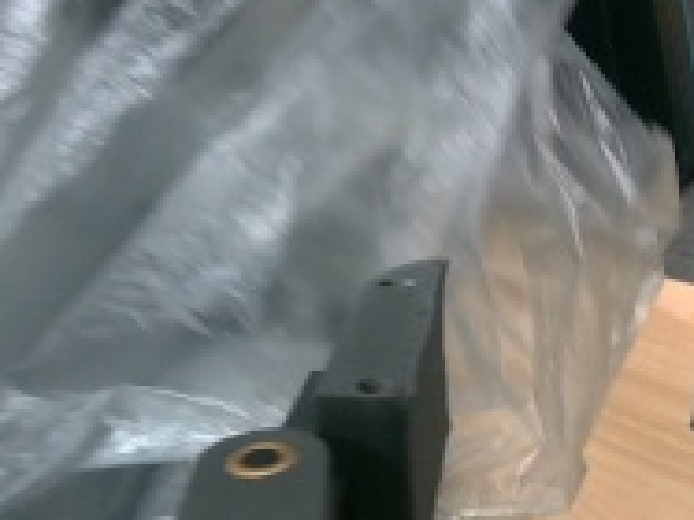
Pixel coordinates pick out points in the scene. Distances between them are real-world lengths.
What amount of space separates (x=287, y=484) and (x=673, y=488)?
382mm

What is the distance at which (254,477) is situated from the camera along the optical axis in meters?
0.067

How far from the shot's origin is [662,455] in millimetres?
410

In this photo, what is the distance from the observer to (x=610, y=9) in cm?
148.4

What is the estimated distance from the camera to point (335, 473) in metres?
0.072

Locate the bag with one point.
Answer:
[187,206]

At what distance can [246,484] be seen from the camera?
0.066 m

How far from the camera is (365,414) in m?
0.070

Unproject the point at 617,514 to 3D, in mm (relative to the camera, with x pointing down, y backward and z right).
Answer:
(131, -393, 138)

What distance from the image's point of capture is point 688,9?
5.053 feet

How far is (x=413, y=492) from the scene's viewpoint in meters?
0.071

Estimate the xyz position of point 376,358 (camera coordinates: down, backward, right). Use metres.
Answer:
(0.009, -0.077, 0.003)
